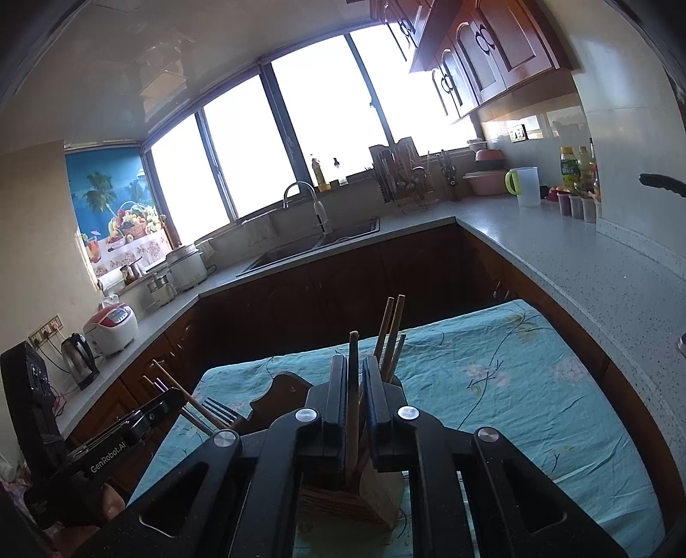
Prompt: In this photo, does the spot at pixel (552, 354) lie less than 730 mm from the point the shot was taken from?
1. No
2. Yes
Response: 2.

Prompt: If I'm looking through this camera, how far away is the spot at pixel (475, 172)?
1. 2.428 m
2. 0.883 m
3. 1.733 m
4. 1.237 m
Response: 4.

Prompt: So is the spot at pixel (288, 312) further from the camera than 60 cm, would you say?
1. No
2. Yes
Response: 2.

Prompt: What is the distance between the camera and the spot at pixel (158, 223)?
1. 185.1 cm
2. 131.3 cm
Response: 1.

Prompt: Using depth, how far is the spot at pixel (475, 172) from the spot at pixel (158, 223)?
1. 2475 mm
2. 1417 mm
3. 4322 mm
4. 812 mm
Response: 1.

